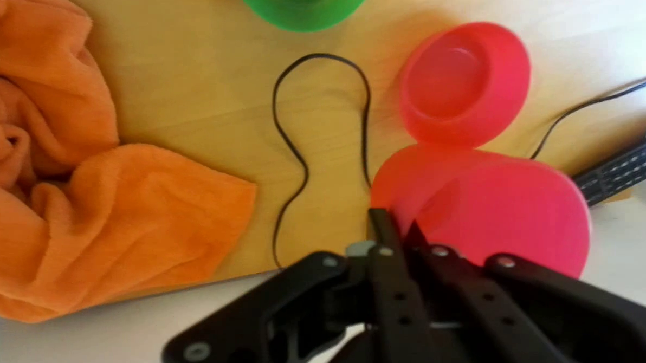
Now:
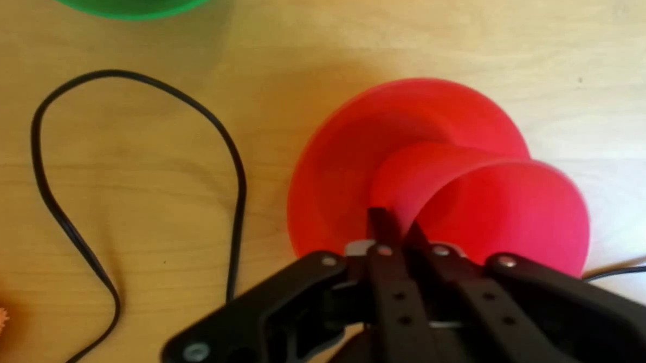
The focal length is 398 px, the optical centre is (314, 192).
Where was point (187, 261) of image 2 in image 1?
[339, 143]
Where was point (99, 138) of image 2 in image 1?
[287, 85]
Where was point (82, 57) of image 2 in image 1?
[274, 42]
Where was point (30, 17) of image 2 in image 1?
[245, 27]
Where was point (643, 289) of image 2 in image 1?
[615, 111]
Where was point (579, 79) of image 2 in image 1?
out of view
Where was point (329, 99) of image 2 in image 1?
[411, 35]
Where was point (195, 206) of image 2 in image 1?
[341, 112]
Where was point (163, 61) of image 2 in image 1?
[316, 35]
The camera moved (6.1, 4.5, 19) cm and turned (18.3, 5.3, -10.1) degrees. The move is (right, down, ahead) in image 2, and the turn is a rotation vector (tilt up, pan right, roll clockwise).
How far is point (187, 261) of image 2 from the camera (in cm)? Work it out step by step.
Same point in image 1: (339, 143)
Lens distortion: small
With the camera's turn undone = (339, 143) rotated by (-18.3, -5.3, 10.1) degrees = (299, 273)
Shift in x = 299 - 187 = 112 px
Pixels from centre = 299 - 314 = -15 px
Depth = (focal length * move right - pixels from centre * move ahead) / shift = (398 * 6.1 - (-15) * 19) / 112 = (2427.8 - (-285)) / 112 = 2712.8 / 112 = 24.2 cm
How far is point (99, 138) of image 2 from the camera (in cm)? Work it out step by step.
Same point in image 1: (287, 85)
Lens distortion: small
With the camera's turn undone = (287, 85) rotated by (-18.3, -5.3, 10.1) degrees = (259, 208)
Shift in x = 259 - 99 = 160 px
Pixels from centre = 259 - 314 = -55 px
Depth = (focal length * move right - pixels from centre * move ahead) / shift = (398 * 6.1 - (-55) * 19) / 160 = (2427.8 - (-1045)) / 160 = 3472.8 / 160 = 21.7 cm
